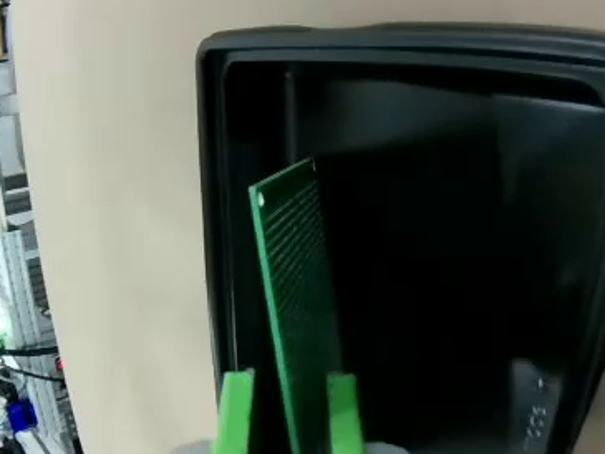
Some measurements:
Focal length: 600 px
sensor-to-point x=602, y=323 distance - 4.1 inches.
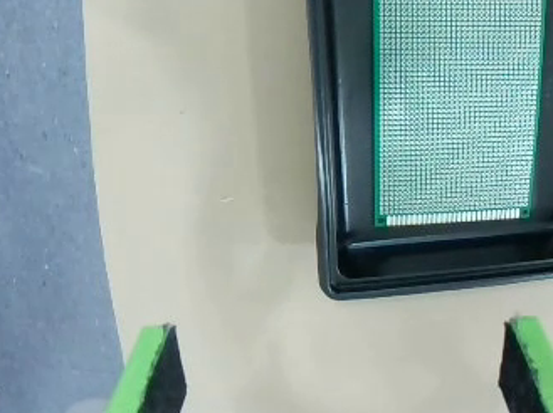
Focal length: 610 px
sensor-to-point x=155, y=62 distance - 10.4 inches.
